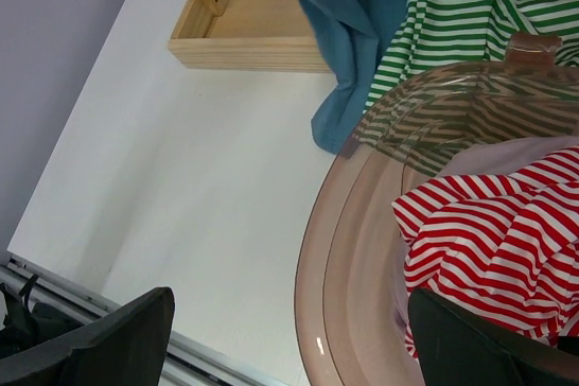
**side-to-side offset of the teal garment @ x=355, y=17 from fingertips
(in centimeters) Don't use digits.**
Right seven centimetres.

**Is the lilac garment @ x=506, y=157 right of the gripper or left of it?**
Right.

**Along the approach vector, what's the offset from the TCP to the teal garment @ x=355, y=17 in centimeters? Don't use digits.**
Thirty-seven centimetres.

**What's the remaining forward stroke to the lilac garment @ x=506, y=157 in centimeters? Don't use digits.**
Twenty centimetres.

